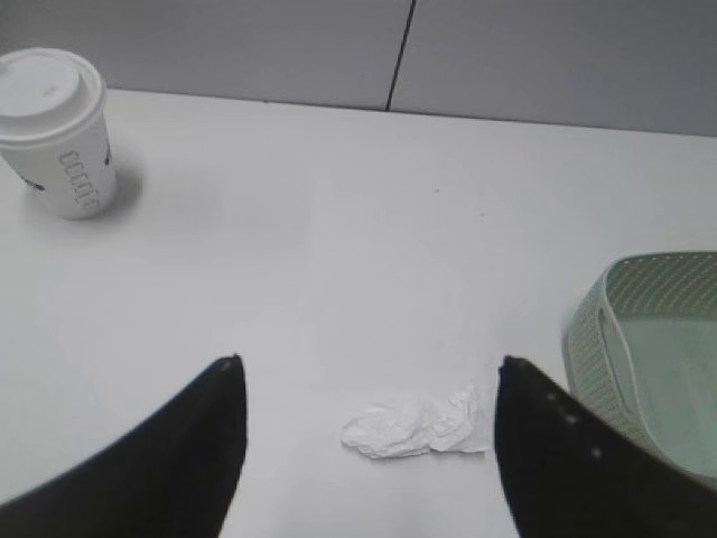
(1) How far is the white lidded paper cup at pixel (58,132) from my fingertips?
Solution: 33.5 cm
